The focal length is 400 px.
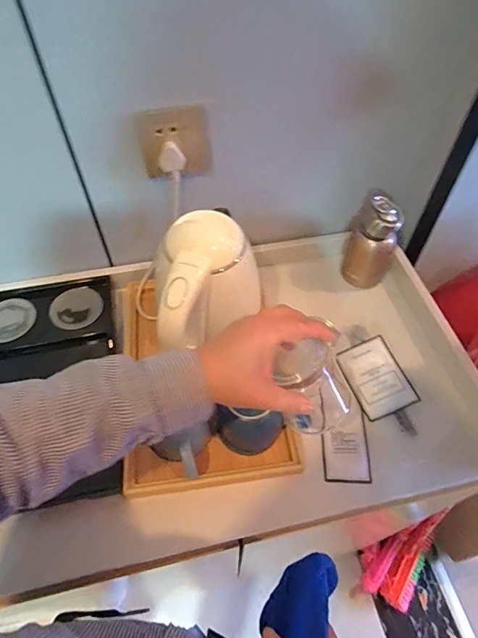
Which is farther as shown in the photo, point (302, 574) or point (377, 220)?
point (377, 220)

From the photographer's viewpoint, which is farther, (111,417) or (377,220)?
(377,220)

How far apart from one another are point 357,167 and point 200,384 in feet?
1.514

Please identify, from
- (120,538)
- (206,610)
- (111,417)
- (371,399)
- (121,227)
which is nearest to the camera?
(111,417)

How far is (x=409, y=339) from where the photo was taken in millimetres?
610

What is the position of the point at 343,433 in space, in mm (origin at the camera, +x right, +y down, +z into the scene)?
(137, 150, 530)

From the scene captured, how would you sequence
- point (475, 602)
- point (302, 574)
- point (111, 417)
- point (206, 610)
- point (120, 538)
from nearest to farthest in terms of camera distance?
point (111, 417) < point (302, 574) < point (120, 538) < point (206, 610) < point (475, 602)

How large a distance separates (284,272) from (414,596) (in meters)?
0.974

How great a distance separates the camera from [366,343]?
1.956 feet

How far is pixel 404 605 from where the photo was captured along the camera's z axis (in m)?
1.048

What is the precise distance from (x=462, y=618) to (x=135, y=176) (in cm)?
133.3

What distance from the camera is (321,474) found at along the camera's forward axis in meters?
0.514

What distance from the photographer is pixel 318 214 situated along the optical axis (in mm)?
657

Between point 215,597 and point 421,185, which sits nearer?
point 421,185

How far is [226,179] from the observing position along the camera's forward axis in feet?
1.897

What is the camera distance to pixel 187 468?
18.50 inches

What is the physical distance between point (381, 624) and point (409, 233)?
0.992 m

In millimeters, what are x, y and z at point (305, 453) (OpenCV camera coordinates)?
(88, 176, 528)

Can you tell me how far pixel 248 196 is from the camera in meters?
0.605

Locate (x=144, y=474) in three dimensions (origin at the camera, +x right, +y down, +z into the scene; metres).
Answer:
(-0.117, 0.192, 0.498)

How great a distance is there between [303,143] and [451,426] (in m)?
0.438

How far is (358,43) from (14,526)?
718 mm

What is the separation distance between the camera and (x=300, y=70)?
0.513 metres
